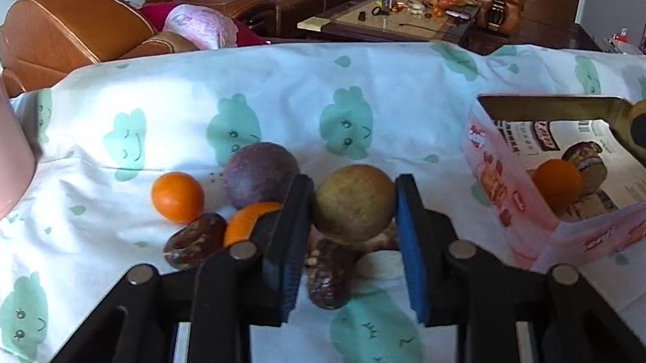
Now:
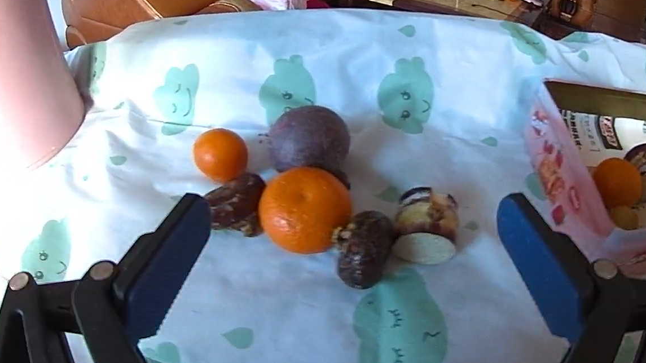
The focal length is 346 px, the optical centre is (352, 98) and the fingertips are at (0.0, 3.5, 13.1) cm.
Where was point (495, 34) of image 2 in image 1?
[427, 57]
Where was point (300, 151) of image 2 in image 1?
[256, 187]
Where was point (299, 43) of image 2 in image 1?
[240, 81]
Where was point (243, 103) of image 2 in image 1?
[192, 144]
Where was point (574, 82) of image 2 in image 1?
[506, 94]
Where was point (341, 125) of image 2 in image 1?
[290, 158]
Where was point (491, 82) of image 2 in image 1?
[427, 102]
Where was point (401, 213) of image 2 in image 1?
[358, 235]
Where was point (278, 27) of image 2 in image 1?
[219, 67]
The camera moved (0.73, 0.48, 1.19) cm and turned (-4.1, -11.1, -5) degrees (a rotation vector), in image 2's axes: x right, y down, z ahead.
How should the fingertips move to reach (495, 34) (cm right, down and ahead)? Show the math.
Same point in image 1: (427, 57)
Lens distortion: too large to triangulate
Depth by eye ~ 27.3 cm
Right of the camera ~ 12.1 cm
Down from the camera ~ -5.5 cm
From the fingertips = (right, down, depth) - fingertips = (12.1, -5.5, 27.3) - (0.0, 3.5, 13.1) = (12.1, -9.0, 14.2) cm
If I closed now, would that point be between the fingertips? no
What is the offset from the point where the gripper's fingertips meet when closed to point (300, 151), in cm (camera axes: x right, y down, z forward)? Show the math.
Same point in image 1: (256, 187)
Lens distortion: too large to triangulate
Depth by eye ~ 18.8 cm
Right of the camera = (x - centre x) * depth / focal length = (300 - 352) * 18.8 / 346 = -2.8 cm
Down from the camera = (y - centre y) * depth / focal length = (151 - 98) * 18.8 / 346 = 2.9 cm
From the fingertips = (right, down, depth) - fingertips = (-2.8, 2.9, 18.8) - (0.0, 3.5, 13.1) = (-2.8, -0.6, 5.7) cm
If I closed now, would that point be between the fingertips? no
